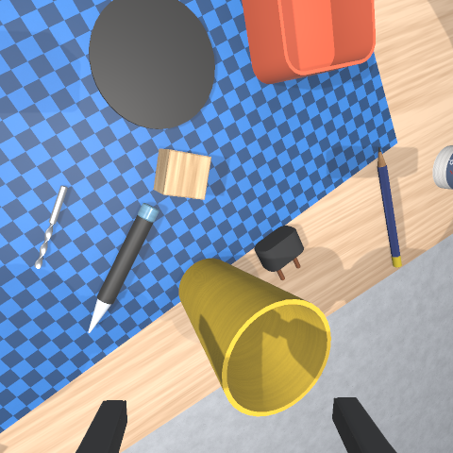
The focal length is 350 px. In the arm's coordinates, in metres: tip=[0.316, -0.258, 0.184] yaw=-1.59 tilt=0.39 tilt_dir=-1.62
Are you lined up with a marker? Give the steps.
Marker: at (124, 260)
Where the gripper would land: (147, 277)
Offset right in the picture ~ -0.019 m
Offset up in the picture ~ 0.022 m
Picture right, in the arm's axes = (cos(yaw), sin(yaw)) = (cos(-1.59), sin(-1.59)) = (-0.019, -1.000)
Picture up, in the arm's axes = (-sin(yaw), cos(yaw)) = (1.000, -0.019)
Move = offset right * picture right + offset up * picture up = -0.019 * (-0.019, -1.000) + 0.022 * (1.000, -0.019) = (0.022, 0.019) m
New position = tip + move = (0.316, -0.258) + (0.022, 0.019) = (0.338, -0.239) m
Distance to move = sqrt(0.022**2 + 0.019**2) = 0.029 m
Lined up (within 0.02 m)? 0.029 >= 0.02, so no
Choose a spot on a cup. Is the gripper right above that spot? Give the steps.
Cup: at (265, 346)
Where the gripper would land: (147, 277)
Offset right in the picture ~ 0.071 m
Offset up in the picture ~ -0.041 m
Picture right, in the arm's axes = (cos(yaw), sin(yaw)) = (cos(-1.59), sin(-1.59)) = (-0.019, -1.000)
Picture up, in the arm's axes = (-sin(yaw), cos(yaw)) = (1.000, -0.019)
Move = offset right * picture right + offset up * picture up = 0.071 * (-0.019, -1.000) + (-0.041) * (1.000, -0.019) = (-0.042, -0.070) m
New position = tip + move = (0.316, -0.258) + (-0.042, -0.070) = (0.274, -0.328) m
Distance to move = sqrt((-0.042)**2 + (-0.070)**2) = 0.082 m
Lined up (within 0.02 m)? 0.082 >= 0.02, so no
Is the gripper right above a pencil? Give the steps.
Pencil: at (389, 210)
Where the gripper would land: (147, 277)
Offset right in the picture ~ 0.253 m
Offset up in the picture ~ 0.037 m
Picture right, in the arm's axes = (cos(yaw), sin(yaw)) = (cos(-1.59), sin(-1.59)) = (-0.019, -1.000)
Picture up, in the arm's axes = (-sin(yaw), cos(yaw)) = (1.000, -0.019)
Move = offset right * picture right + offset up * picture up = 0.253 * (-0.019, -1.000) + 0.037 * (1.000, -0.019) = (0.032, -0.254) m
New position = tip + move = (0.316, -0.258) + (0.032, -0.254) = (0.348, -0.512) m
Distance to move = sqrt(0.032**2 + (-0.254)**2) = 0.256 m
Lined up (within 0.02 m)? 0.256 >= 0.02, so no
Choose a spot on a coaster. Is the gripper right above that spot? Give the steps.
Coaster: at (152, 61)
Where the gripper would land: (147, 277)
Offset right in the picture ~ 0.009 m
Offset up in the picture ~ 0.160 m
Picture right, in the arm's axes = (cos(yaw), sin(yaw)) = (cos(-1.59), sin(-1.59)) = (-0.019, -1.000)
Picture up, in the arm's axes = (-sin(yaw), cos(yaw)) = (1.000, -0.019)
Move = offset right * picture right + offset up * picture up = 0.009 * (-0.019, -1.000) + 0.160 * (1.000, -0.019) = (0.160, -0.012) m
New position = tip + move = (0.316, -0.258) + (0.160, -0.012) = (0.476, -0.270) m
Distance to move = sqrt(0.160**2 + (-0.012)**2) = 0.160 m
Lined up (within 0.02 m)? 0.160 >= 0.02, so no
